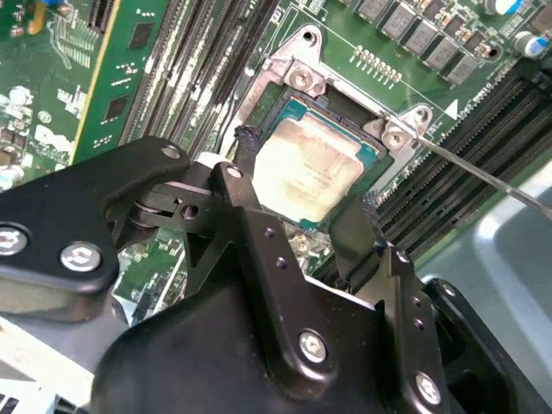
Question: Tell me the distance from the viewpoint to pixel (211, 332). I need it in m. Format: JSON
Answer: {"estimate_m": 0.062}

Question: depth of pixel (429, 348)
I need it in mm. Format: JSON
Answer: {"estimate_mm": 79}

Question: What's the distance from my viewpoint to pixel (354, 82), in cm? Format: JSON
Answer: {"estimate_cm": 13.5}

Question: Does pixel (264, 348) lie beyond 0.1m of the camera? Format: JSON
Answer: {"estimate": false}

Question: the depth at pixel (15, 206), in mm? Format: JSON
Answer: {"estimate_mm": 63}

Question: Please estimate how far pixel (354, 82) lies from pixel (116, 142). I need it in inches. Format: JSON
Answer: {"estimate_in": 4.1}

